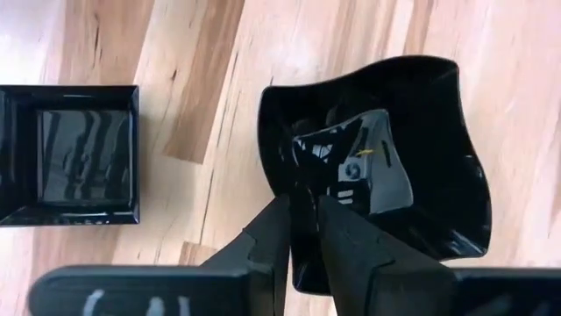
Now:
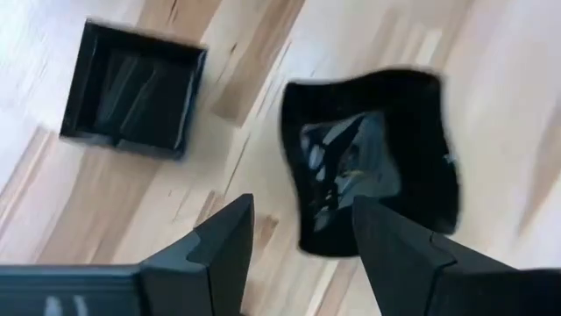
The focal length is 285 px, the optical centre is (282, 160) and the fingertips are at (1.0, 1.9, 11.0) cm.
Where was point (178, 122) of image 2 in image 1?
[127, 176]
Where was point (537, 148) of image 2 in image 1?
[555, 130]
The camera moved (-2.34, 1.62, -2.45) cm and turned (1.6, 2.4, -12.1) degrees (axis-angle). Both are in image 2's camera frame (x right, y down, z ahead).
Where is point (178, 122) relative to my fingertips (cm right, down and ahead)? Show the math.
In image 1: (127, 176)
Lens distortion: small
Corrected for the turn = (127, 176) rotated by (-1.6, -2.4, 12.1) degrees = (110, 149)
Disparity in x = 110 - 178 = -68 px
Pixels from centre = 110 - 282 = -172 px
Depth = (focal length * move right - pixels from centre * move ahead) / disparity = (285 * (-2.34) - (-172) * (-2.45)) / (-68) = (-666.9 - 421.4) / (-68) = -1088.3 / (-68) = 16.0 cm
Right of the camera = (x - centre x) * depth / focal length = (178 - 282) * 16.0 / 285 = -5.8 cm
Down from the camera = (y - centre y) * depth / focal length = (122 - 160) * 16.0 / 285 = -2.1 cm
From the fingertips = (right, down, depth) - fingertips = (-5.8, -2.1, 16.0) - (1.0, 1.9, 11.0) = (-6.8, -4.0, 5.0) cm
Would the fingertips close on that exact spot? no
